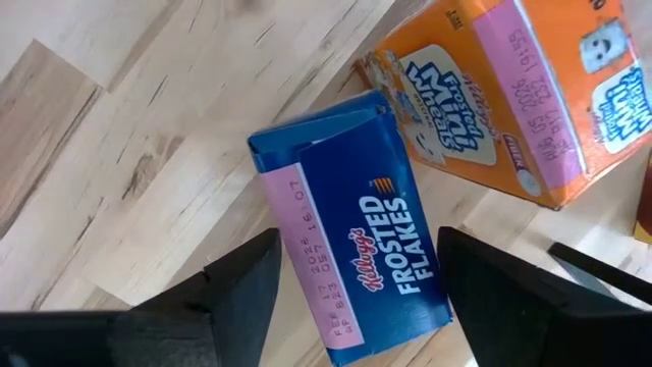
[request] Is the orange box seen at (507,75) found to the left or right of the blue cereal box seen at (329,157) in this wrist-cam image? Return JSON.
[reply] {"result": "right"}
[request] The orange box seen at (507,75) remains still. In the picture, must the blue cereal box seen at (329,157) travel down or up to get to it? Return JSON.
[reply] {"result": "up"}
